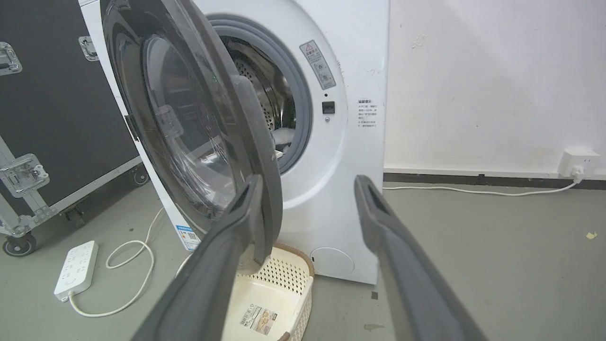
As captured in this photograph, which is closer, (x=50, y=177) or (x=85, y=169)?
(x=50, y=177)

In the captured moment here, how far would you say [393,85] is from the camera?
853 millimetres

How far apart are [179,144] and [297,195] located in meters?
0.30

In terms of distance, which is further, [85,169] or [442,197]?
[85,169]

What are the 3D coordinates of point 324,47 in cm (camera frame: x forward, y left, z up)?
(37.1, -3.7, 19.5)

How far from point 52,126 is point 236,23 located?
3.237 feet

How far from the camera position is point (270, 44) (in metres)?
0.39

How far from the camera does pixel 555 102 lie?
2.379 feet

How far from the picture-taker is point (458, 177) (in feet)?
3.04

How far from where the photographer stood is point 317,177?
495 mm

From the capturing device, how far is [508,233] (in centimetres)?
69.9

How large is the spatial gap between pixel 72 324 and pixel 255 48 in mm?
894

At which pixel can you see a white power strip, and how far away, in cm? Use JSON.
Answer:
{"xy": [75, 270], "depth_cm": 75.8}

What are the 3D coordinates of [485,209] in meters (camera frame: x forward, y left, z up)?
(0.804, -0.658, -0.145)

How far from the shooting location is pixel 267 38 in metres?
0.39

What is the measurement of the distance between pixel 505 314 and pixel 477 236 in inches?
10.02

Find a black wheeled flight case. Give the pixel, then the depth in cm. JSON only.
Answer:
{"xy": [47, 94], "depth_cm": 83.5}

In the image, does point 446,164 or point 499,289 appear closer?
point 499,289

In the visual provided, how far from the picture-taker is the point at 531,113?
0.76 m
